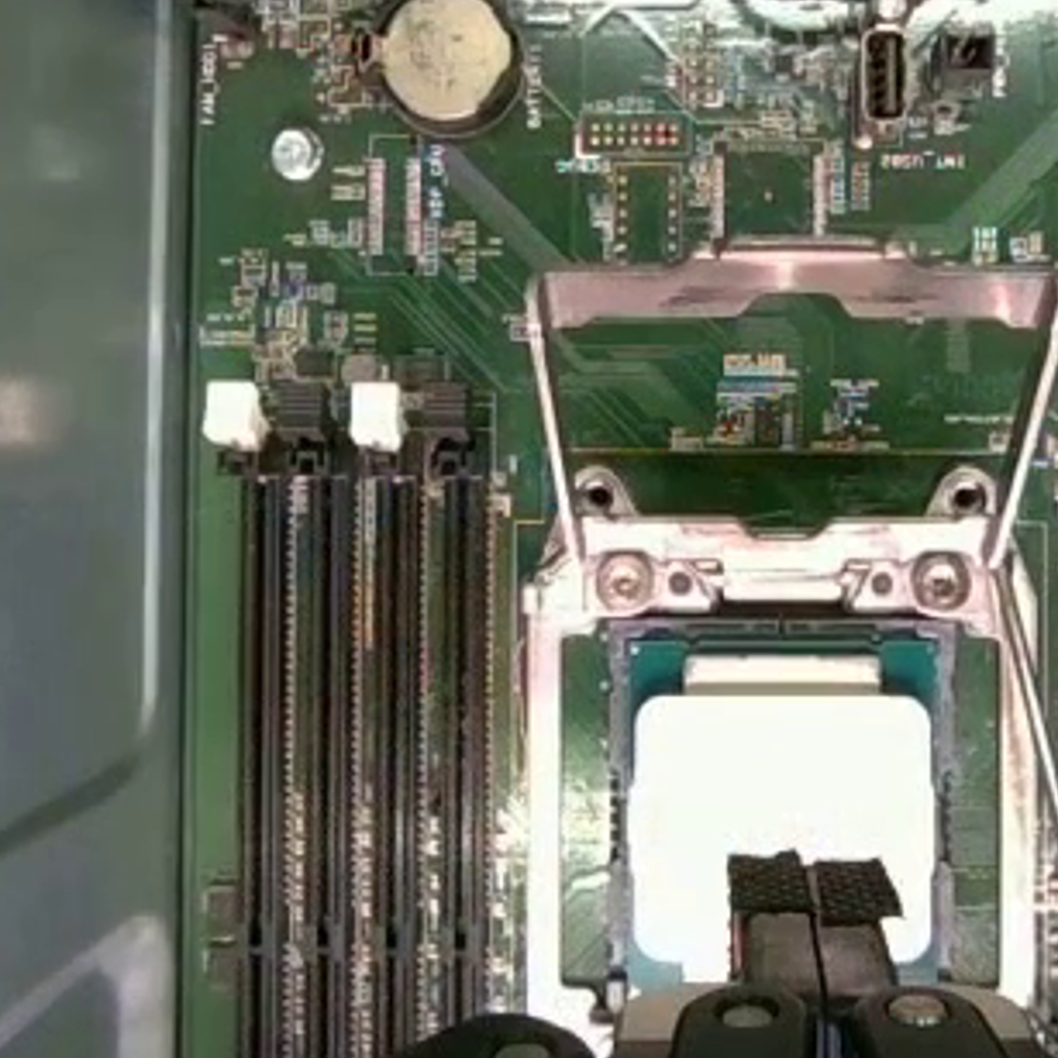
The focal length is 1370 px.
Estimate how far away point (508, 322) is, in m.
0.21
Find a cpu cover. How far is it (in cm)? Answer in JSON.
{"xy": [790, 277], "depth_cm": 20.5}
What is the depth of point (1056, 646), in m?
0.20
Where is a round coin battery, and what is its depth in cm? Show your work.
Pixel: (442, 56)
Opposite edges: (393, 6), (500, 113)
Apparent size = sqrt((500 - 393)^2 + (113 - 6)^2) = 151 px
Actual size ≈ 2.3 cm
Depth = focal length * actual size / apparent size = 1370 * 2.3 / 151 = 20.9 cm
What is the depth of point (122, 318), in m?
0.19
